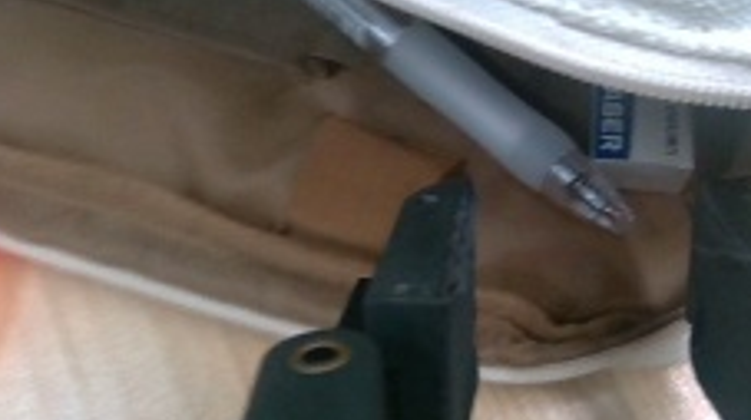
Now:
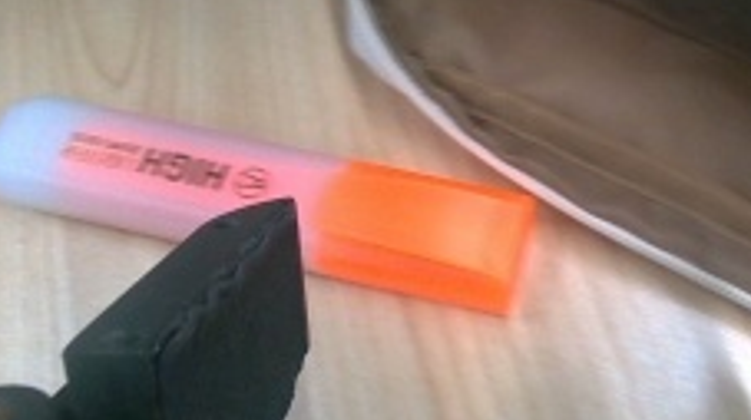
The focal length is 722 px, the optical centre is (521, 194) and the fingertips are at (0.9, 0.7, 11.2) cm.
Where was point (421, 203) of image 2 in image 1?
out of view
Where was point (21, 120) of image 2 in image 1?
out of view
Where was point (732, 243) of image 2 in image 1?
[176, 242]
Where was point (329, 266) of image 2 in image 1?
out of view
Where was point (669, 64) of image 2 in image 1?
[117, 61]
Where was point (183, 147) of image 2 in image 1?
out of view
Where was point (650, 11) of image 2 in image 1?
[89, 6]
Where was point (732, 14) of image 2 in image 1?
out of view
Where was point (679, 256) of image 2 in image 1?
[119, 266]
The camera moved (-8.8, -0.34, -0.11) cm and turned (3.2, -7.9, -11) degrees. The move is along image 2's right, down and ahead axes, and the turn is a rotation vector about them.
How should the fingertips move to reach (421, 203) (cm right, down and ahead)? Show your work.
Match in image 1: out of view, so can't triangulate
Estimated depth ≈ 14.3 cm
Right of the camera = (x − centre x) × depth ÷ focal length = (421 − 521) × 14.3 ÷ 722 = -2.0 cm
Down from the camera = (y − centre y) × depth ÷ focal length = (203 − 194) × 14.3 ÷ 722 = 0.2 cm
Offset = (right, down, depth) − fingertips = (-2.0, 0.2, 14.3) − (0.9, 0.7, 11.2) = (-2.9, -0.5, 3.1) cm
Between the fingers? no
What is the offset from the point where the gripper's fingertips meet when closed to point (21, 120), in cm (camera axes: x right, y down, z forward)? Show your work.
Match in image 1: out of view, so can't triangulate
Estimated depth ≈ 15.7 cm
Right of the camera = (x − centre x) × depth ÷ focal length = (21 − 521) × 15.7 ÷ 722 = -10.9 cm
Down from the camera = (y − centre y) × depth ÷ focal length = (120 − 194) × 15.7 ÷ 722 = -1.6 cm
Offset = (right, down, depth) − fingertips = (-10.9, -1.6, 15.7) − (0.9, 0.7, 11.2) = (-11.8, -2.3, 4.5) cm
Between the fingers? no
